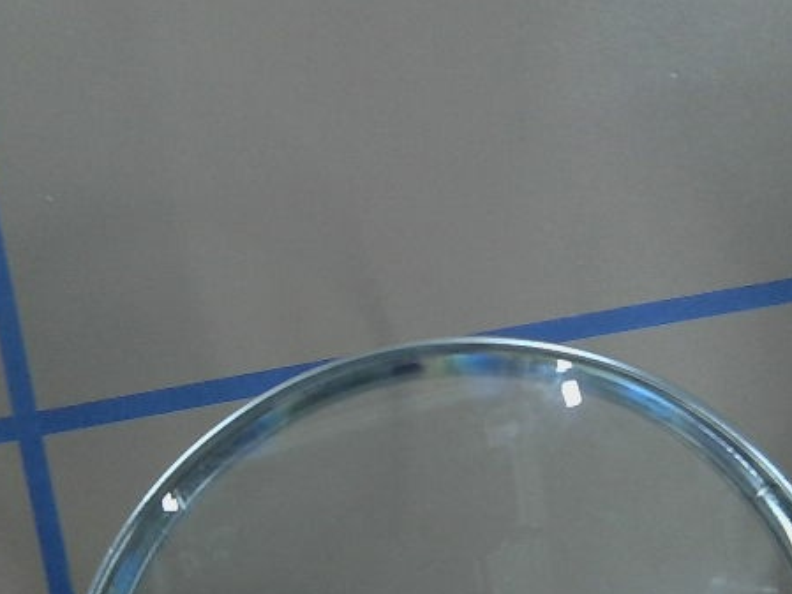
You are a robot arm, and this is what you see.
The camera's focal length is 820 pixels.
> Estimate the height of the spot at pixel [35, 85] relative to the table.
0 mm.
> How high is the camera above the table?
342 mm.
